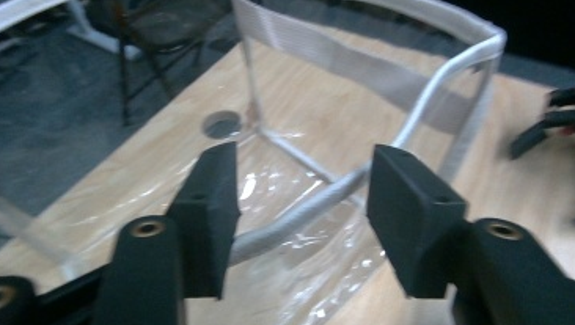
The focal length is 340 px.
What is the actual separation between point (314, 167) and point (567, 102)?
0.811ft

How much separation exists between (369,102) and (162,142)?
0.835 ft

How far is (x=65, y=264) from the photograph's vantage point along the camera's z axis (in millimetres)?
307

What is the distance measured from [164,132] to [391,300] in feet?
0.998

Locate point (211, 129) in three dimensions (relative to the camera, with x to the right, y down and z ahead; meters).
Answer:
(-0.092, -0.040, 0.406)

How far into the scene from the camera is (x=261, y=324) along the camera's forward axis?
27.2 centimetres

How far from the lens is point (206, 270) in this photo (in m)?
0.077

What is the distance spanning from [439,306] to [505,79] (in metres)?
0.317

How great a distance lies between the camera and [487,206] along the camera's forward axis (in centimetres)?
33.2

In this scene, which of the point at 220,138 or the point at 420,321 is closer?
the point at 420,321

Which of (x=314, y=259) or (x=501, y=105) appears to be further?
(x=501, y=105)

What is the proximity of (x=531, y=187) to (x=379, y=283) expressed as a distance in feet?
0.616

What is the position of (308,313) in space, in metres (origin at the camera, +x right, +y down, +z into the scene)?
(0.017, 0.122, 0.276)

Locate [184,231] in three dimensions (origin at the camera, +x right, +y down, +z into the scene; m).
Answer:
(-0.023, 0.015, 0.074)

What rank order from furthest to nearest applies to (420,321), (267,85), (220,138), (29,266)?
(267,85), (220,138), (29,266), (420,321)

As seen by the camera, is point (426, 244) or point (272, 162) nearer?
point (426, 244)

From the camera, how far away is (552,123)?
33.4 centimetres

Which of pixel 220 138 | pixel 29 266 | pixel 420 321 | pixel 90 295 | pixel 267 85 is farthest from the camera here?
pixel 267 85

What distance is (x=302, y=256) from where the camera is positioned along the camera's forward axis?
0.305 meters

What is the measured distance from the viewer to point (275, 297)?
28.4 cm

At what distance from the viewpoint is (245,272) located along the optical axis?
29.8 centimetres

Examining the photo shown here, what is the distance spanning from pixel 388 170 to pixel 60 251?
34.1 centimetres

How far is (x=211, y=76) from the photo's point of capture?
46.8 cm
